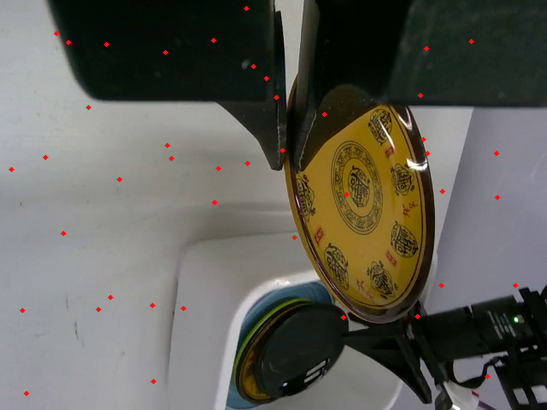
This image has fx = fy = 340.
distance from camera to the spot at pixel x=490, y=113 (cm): 79.6
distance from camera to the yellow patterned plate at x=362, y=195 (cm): 20.1
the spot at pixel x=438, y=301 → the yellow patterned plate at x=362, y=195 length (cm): 86.6
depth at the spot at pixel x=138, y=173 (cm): 35.0
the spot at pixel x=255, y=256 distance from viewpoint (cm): 35.3
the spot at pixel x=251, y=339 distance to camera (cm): 39.6
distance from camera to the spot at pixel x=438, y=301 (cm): 91.5
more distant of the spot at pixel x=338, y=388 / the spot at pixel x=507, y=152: spot at pixel x=507, y=152
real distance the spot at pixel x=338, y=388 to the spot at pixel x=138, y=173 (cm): 44.4
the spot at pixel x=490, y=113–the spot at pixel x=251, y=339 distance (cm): 77.5
